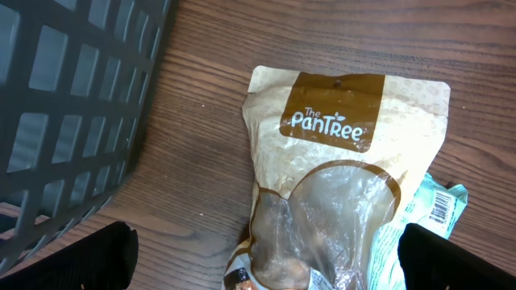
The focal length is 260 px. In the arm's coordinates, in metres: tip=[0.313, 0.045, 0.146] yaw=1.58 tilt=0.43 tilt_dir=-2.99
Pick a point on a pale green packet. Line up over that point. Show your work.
Pale green packet: at (436, 206)
Spot straight below the gripper: (266, 184)
Gap right in the picture ≈ 0.141 m
Gap up in the picture ≈ -0.019 m
Picture right, in the arm's axes = (cos(yaw), sin(yaw)) = (cos(1.58), sin(1.58)) = (-0.009, 1.000)
Picture up, in the arm's axes = (-sin(yaw), cos(yaw)) = (-1.000, -0.009)
Move = gap right · picture right + gap up · picture up = 0.141 · (-0.009, 1.000) + (-0.019) · (-1.000, -0.009) = (0.018, 0.141) m
New position = tip + move = (0.313, 0.045) + (0.018, 0.141) = (0.331, 0.186) m
Distance to move = √(0.018² + 0.141²) = 0.142 m
Lined up to begin with (within 0.02 m)? 0.142 ≥ 0.02, so no
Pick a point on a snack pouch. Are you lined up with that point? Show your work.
Snack pouch: at (348, 130)
Spot straight below the gripper: (266, 184)
Gap right in the picture ≈ 0.060 m
Gap up in the picture ≈ 0.042 m
Picture right, in the arm's axes = (cos(yaw), sin(yaw)) = (cos(1.58), sin(1.58)) = (-0.009, 1.000)
Picture up, in the arm's axes = (-sin(yaw), cos(yaw)) = (-1.000, -0.009)
Move = gap right · picture right + gap up · picture up = 0.060 · (-0.009, 1.000) + 0.042 · (-1.000, -0.009) = (-0.043, 0.060) m
New position = tip + move = (0.313, 0.045) + (-0.043, 0.060) = (0.270, 0.105) m
Distance to move = √((-0.043)² + 0.060²) = 0.074 m
Lined up (within 0.02 m)? 0.074 ≥ 0.02, so no
